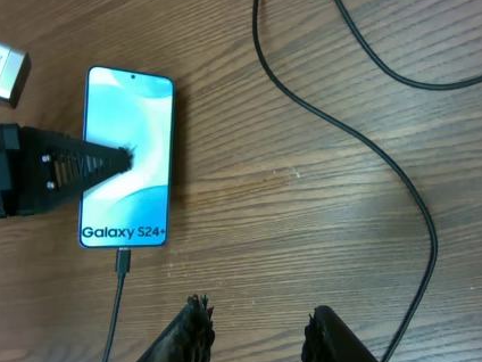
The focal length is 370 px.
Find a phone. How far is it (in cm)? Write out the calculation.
Location: (130, 97)
Opposite edges: (122, 245), (131, 70)
Size in the image = √((131 - 122)² + (245 - 70)²) = 175 px
Real size ≈ 15.8 cm
Depth = focal length × real size / size in the image = 370 × 15.8 / 175 = 33.4 cm
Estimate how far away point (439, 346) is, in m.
0.312
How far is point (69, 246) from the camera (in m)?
0.441
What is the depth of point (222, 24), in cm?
35.9
